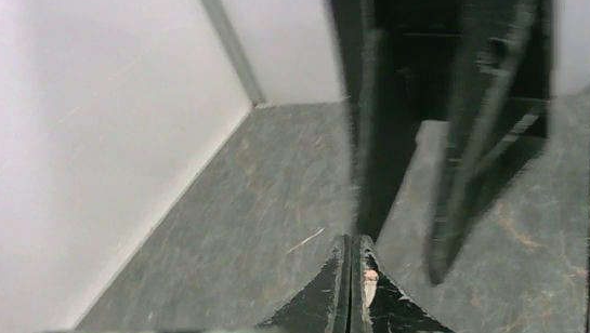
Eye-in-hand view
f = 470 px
Along the camera's viewing axis, the point at (x=153, y=318) is 27.7 inches out.
Looking through the camera, the point at (x=503, y=43) is about 5.4 inches away.
The camera sees the point at (x=479, y=51) at a depth of 5.6 inches.
